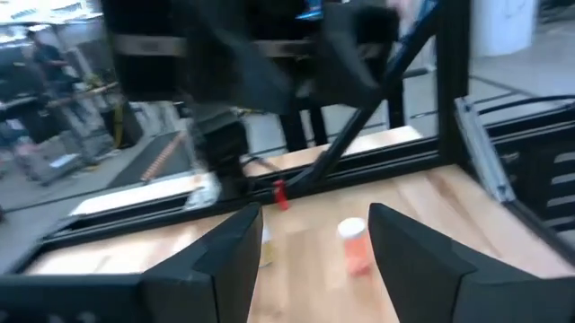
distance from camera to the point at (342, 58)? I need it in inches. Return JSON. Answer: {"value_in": 5.9}
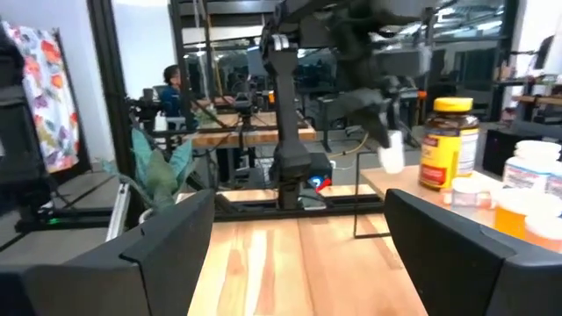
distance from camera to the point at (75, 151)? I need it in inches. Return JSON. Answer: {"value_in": 140.9}
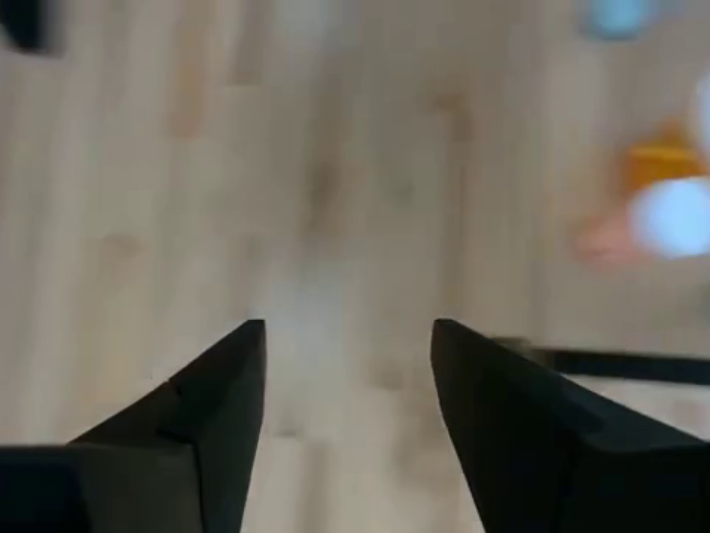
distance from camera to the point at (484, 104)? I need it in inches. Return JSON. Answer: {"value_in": 15.6}
